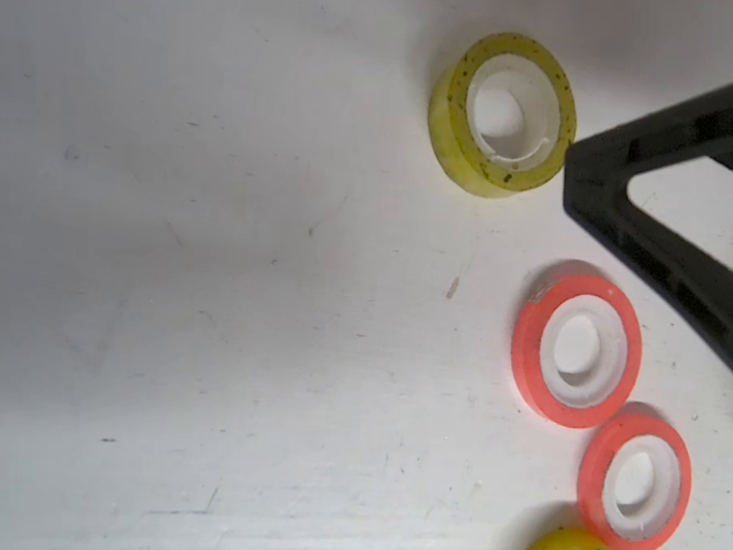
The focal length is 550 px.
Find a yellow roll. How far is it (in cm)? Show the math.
Pixel: (496, 167)
Edges: (431, 133), (571, 96)
Span in the image = √((571 - 431)² + (133 - 96)²) = 145 px
True span ≈ 5.0 cm
Depth = focal length · true span / span in the image = 550 · 5.0 / 145 = 19.0 cm
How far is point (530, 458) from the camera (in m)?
0.206
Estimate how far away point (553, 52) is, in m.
0.204
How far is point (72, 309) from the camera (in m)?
0.148
